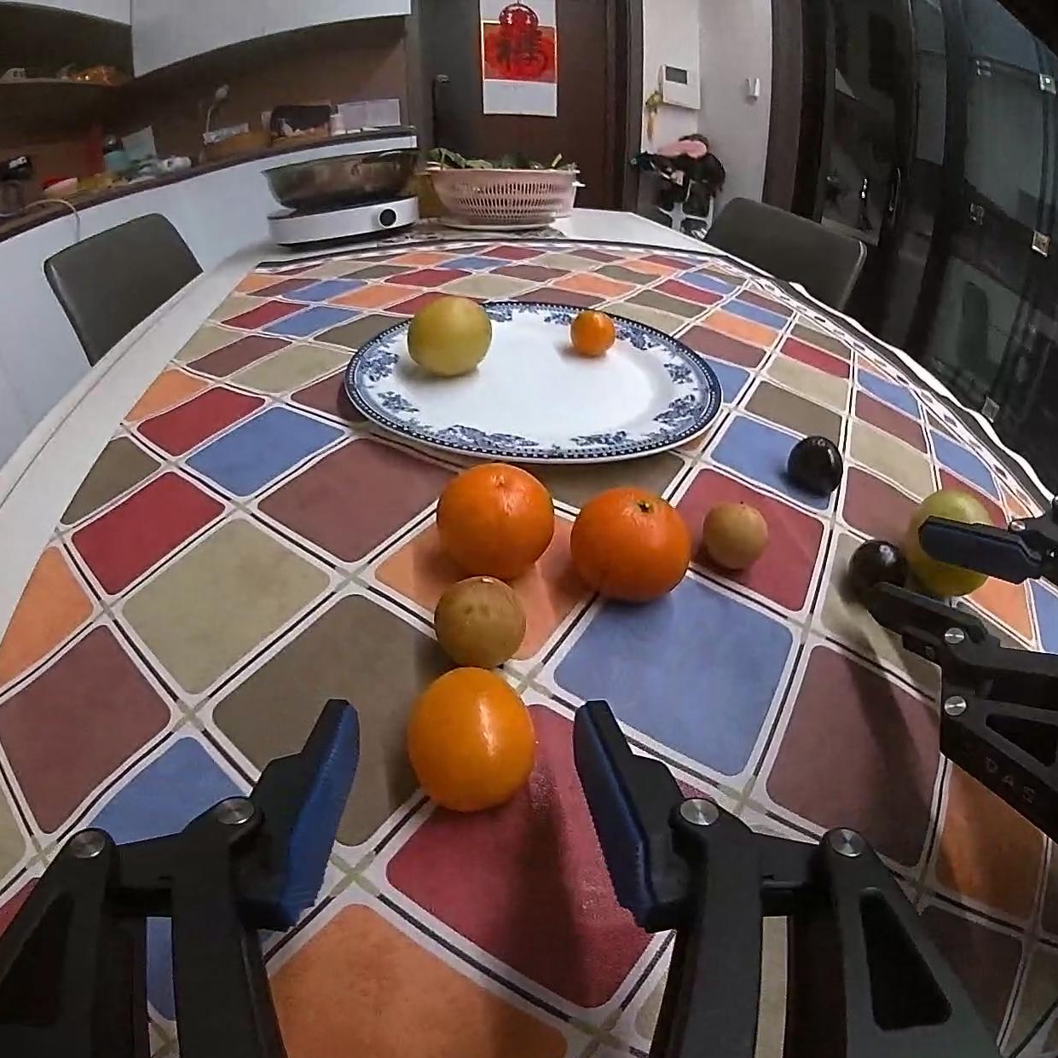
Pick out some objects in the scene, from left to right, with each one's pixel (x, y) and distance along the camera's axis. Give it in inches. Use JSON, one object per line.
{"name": "gray chair", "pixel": [106, 283], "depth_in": 23.2}
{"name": "white induction cooker", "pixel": [292, 228], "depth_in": 24.8}
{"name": "metal frying pan", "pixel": [332, 182], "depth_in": 23.3}
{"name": "orange fruit", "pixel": [471, 740], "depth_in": 4.6}
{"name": "pink plastic basket", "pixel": [476, 197], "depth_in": 24.7}
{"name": "orange fruit", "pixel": [496, 520], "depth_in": 6.5}
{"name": "blue and white plate", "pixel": [531, 396], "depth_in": 10.8}
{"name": "orange fruit", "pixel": [592, 332], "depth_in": 11.8}
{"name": "orange fruit", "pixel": [627, 544], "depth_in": 6.2}
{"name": "dark purple grape", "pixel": [815, 465], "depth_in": 8.2}
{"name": "gray chair", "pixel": [829, 263], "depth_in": 21.4}

